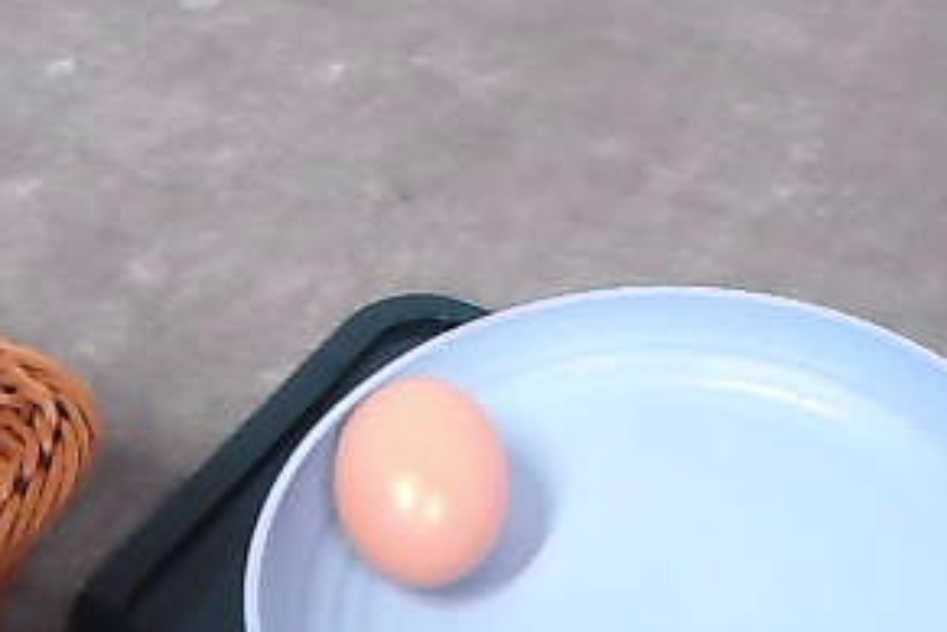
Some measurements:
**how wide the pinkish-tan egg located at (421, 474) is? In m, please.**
About 0.041 m, judging by the image.

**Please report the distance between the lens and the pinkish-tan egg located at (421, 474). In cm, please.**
The depth is 34.6 cm.

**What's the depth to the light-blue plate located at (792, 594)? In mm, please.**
Around 364 mm.

